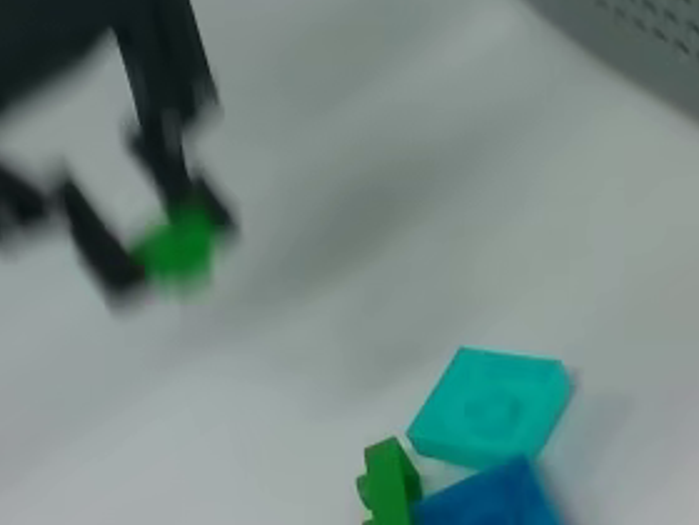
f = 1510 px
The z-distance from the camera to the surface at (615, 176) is 459 mm.
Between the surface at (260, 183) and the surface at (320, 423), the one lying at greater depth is the surface at (260, 183).
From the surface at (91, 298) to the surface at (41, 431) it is 62 mm.
